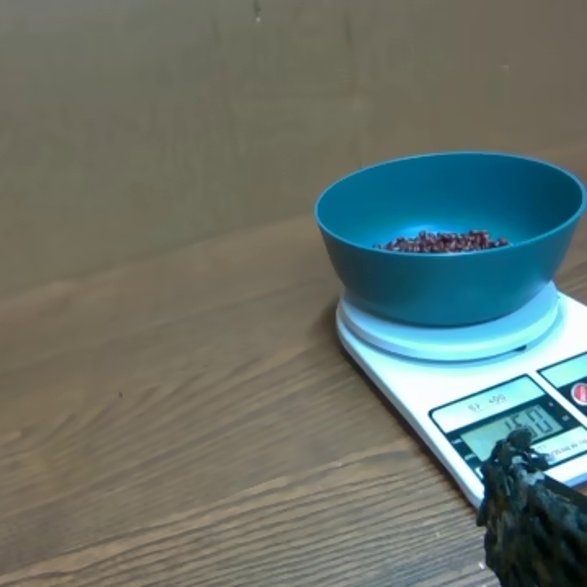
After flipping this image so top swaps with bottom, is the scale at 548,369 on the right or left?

right

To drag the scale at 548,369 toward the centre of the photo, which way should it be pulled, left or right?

left

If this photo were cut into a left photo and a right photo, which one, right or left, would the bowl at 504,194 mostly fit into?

right

